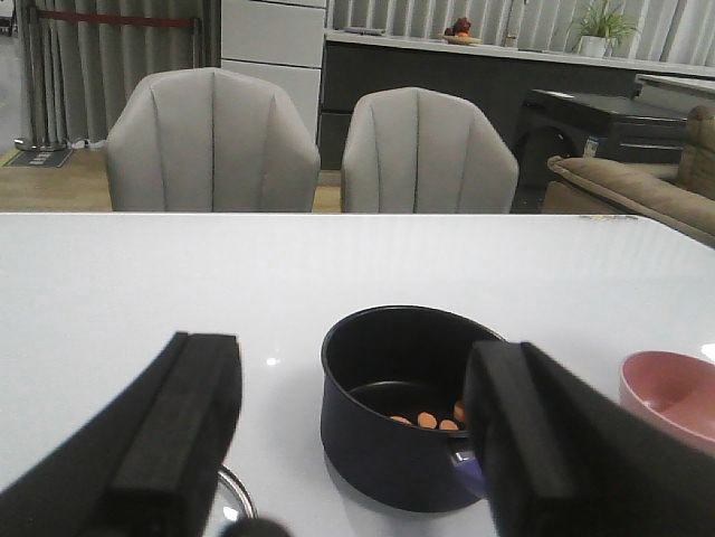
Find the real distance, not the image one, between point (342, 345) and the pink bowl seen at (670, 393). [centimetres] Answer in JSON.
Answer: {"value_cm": 32.6}
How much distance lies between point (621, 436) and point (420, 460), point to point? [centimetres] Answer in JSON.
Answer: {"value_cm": 32.8}
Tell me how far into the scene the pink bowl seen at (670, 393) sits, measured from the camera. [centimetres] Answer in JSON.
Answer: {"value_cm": 53.7}
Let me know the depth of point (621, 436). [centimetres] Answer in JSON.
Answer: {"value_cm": 7.8}
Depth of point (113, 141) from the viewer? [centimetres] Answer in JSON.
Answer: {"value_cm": 115.9}
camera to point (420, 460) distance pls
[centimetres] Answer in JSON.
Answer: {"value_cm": 38.2}
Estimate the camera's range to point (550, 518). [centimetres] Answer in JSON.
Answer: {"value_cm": 7.9}
